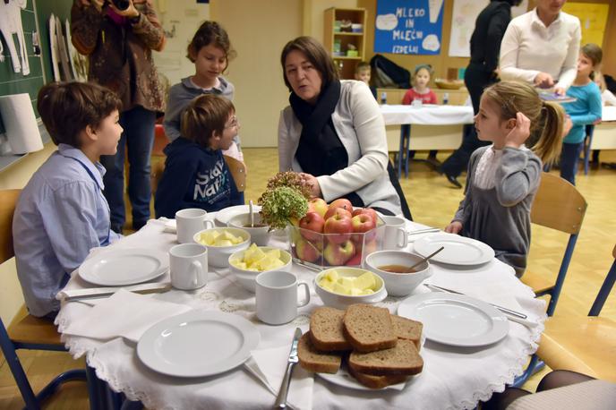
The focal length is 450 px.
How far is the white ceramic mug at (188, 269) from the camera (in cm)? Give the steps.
Edges: (188, 243), (188, 290)
Actual size ~ 10.9 cm
Size in the image = 290 - 243 = 47 px
Depth = focal length * actual size / size in the image = 450 * 10.9 / 47 = 104.4 cm
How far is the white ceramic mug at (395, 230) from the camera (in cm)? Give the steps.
Edges: (395, 216), (395, 249)
Actual size ~ 9.4 cm
Size in the image = 249 - 216 = 33 px
Depth = focal length * actual size / size in the image = 450 * 9.4 / 33 = 128.2 cm
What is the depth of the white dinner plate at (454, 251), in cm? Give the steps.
Edges: (413, 242), (494, 257)
Actual size ~ 24.0 cm
Size in the image = sqrt((494 - 413)**2 + (257 - 242)**2) = 82 px
Depth = focal length * actual size / size in the image = 450 * 24.0 / 82 = 131.7 cm
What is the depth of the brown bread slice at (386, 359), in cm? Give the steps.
Edges: (348, 357), (422, 359)
Actual size ~ 12.1 cm
Size in the image = sqrt((422 - 348)**2 + (359 - 357)**2) = 74 px
Depth = focal length * actual size / size in the image = 450 * 12.1 / 74 = 73.6 cm
